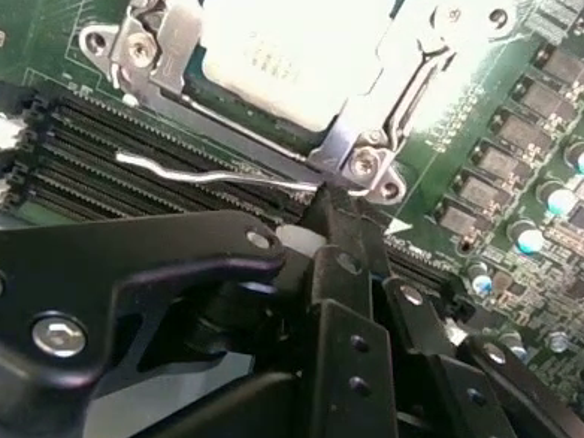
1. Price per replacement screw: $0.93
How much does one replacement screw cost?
$0.93
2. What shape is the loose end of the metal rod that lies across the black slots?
It is a thin rod with a slight wavy bend near its end.
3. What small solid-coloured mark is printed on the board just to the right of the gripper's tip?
A white triangle
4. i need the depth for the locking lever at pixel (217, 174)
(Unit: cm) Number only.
18.0
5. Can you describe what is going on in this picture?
A black mechanical gripper is reaching over a green circuit board, close to a thin metal rod. Behind it is a bright metal-topped chip in a metal frame, with long black slots on the left and rows of small electronic parts on the right.
